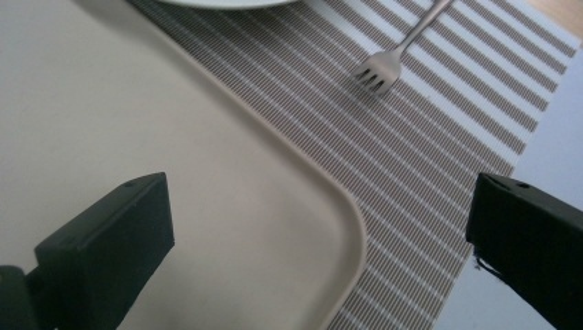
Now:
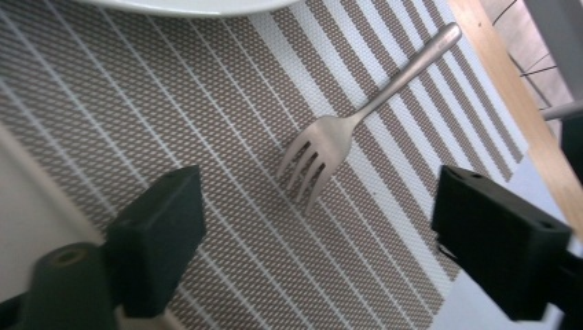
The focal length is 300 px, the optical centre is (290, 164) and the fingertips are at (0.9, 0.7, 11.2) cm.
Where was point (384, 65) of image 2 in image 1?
[414, 11]
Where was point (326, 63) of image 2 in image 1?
[369, 21]
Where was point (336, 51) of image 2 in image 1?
[374, 11]
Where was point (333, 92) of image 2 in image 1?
[379, 37]
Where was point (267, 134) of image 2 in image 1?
[341, 70]
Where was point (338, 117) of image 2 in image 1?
[387, 52]
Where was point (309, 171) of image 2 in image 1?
[371, 86]
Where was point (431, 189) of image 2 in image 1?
[478, 89]
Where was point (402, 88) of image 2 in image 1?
[432, 23]
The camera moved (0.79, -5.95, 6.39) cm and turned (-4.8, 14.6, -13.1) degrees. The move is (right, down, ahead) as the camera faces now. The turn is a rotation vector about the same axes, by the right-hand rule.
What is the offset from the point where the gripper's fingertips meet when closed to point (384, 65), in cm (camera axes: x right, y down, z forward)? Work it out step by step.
Same point in image 1: (414, 11)
Lens distortion: small
Without the rotation = (414, 11) rotated by (4.8, -14.6, 13.1) degrees = (367, 15)
Shift in y = 15 − 65 = -50 px
Pixels from centre = 15 − 164 = -149 px
Depth = (focal length × move down − pixels from centre × move ahead) ÷ shift = (300 × (-5.95) − (-149) × 6.39) ÷ (-50) = (-1785 − (-952.11)) ÷ (-50) = -832.89 ÷ (-50) = 16.7 cm
Right of the camera = (x − centre x) × depth ÷ focal length = (384 − 290) × 16.7 ÷ 300 = 5.2 cm
Down from the camera = (y − centre y) × depth ÷ focal length = (65 − 164) × 16.7 ÷ 300 = -5.5 cm
Offset = (right, down, depth) − fingertips = (5.2, -5.5, 16.7) − (0.9, 0.7, 11.2) = (4.3, -6.2, 5.5) cm
Between the fingers? no
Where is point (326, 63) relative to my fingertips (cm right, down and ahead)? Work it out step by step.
Same point in image 1: (369, 21)
Lens distortion: small
Without the rotation = (369, 21) rotated by (4.8, -14.6, 13.1) degrees = (326, 10)
Shift in y = 10 − 63 = -53 px
Pixels from centre = 10 − 164 = -154 px
Depth = (focal length × move down − pixels from centre × move ahead) ÷ shift = (300 × (-5.95) − (-154) × 6.39) ÷ (-53) = (-1785 − (-984.06)) ÷ (-53) = -800.94 ÷ (-53) = 15.1 cm
Right of the camera = (x − centre x) × depth ÷ focal length = (326 − 290) × 15.1 ÷ 300 = 1.8 cm
Down from the camera = (y − centre y) × depth ÷ focal length = (63 − 164) × 15.1 ÷ 300 = -5.1 cm
Offset = (right, down, depth) − fingertips = (1.8, -5.1, 15.1) − (0.9, 0.7, 11.2) = (0.9, -5.8, 3.9) cm
Between the fingers? no
